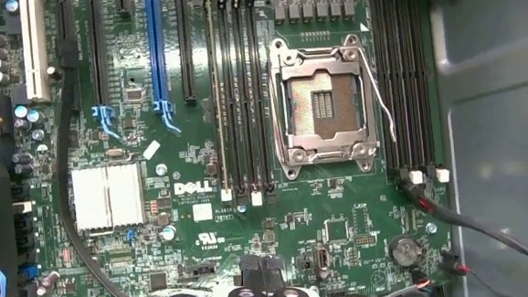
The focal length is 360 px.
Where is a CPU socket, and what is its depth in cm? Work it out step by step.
Pixel: (321, 87)
Edge pixels: (319, 47), (327, 161)
Span in pixels = √((327 - 319)² + (161 - 47)²) = 114 px
Physical span ≈ 8.4 cm
Distance = focal length · physical span / span in pixels = 360 · 8.4 / 114 = 26.5 cm
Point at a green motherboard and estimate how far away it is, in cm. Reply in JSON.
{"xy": [341, 208], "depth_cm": 26.7}
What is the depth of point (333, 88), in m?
0.264
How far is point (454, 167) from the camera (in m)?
0.267
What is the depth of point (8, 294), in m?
0.212
